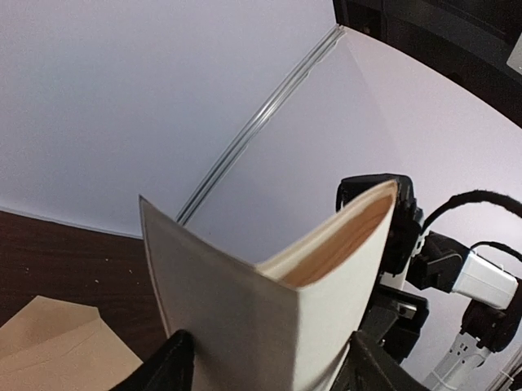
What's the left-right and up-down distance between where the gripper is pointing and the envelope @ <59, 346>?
Left by 0.268 m, down by 0.181 m.
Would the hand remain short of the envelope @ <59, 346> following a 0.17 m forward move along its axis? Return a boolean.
False
